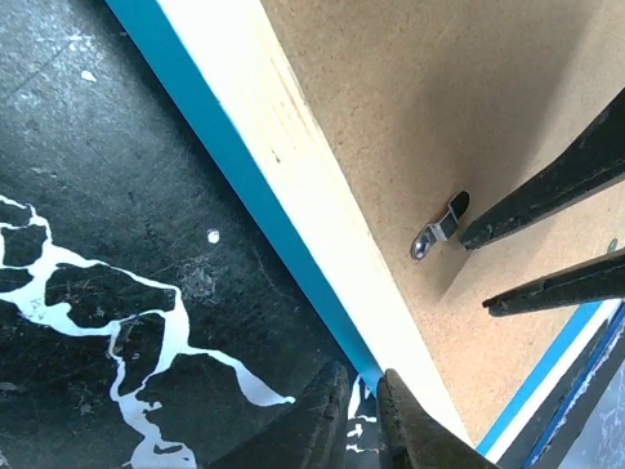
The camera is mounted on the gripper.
Tell me how far into the scene the small metal clip sits, measured from the camera. Report lengths in centimeters. -> 15.1 centimetres
what's the side-to-side gap from the fingers to the small metal clip
Report lengths in centimeters. -> Right: 2.2 centimetres
